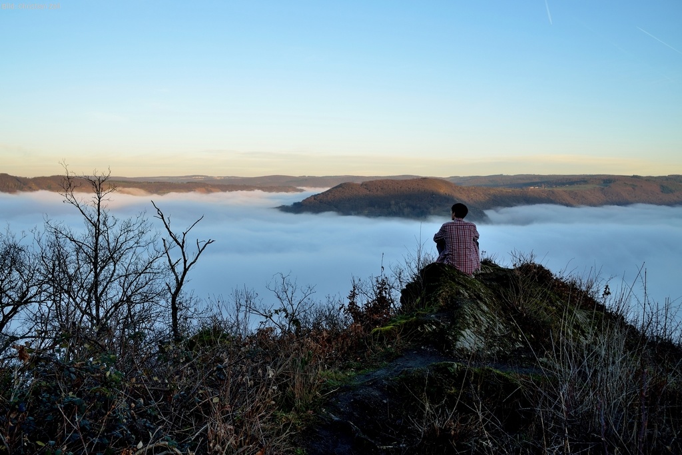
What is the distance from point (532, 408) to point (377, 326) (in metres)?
3.70

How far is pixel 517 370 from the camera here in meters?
6.20

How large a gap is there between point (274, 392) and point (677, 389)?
353cm

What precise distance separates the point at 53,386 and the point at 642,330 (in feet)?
15.4

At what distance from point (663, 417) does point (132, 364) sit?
13.7 ft

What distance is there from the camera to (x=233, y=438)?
3.70 metres

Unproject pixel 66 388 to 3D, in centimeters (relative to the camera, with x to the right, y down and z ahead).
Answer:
(-188, 110, 351)

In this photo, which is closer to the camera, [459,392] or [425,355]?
[459,392]

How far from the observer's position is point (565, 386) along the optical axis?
382cm

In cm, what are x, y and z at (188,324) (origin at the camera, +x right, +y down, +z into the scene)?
(-318, 201, 1066)

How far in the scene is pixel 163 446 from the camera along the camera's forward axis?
140 inches

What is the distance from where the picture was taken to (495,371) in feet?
17.4

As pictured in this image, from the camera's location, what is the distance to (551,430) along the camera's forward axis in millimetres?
4113

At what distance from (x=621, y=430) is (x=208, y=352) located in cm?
337

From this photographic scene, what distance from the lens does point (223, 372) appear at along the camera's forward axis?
4391 mm

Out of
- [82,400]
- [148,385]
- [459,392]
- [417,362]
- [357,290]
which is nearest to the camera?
[82,400]

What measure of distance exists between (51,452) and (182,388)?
112 cm

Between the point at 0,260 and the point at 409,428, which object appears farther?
the point at 0,260

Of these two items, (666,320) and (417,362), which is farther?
(417,362)

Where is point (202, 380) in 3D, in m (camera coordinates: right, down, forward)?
(-1.09, 1.20, 4.05)

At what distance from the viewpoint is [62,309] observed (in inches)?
216

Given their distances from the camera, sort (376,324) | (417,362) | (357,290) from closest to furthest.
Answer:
(417,362) → (376,324) → (357,290)

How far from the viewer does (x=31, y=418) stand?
316 centimetres
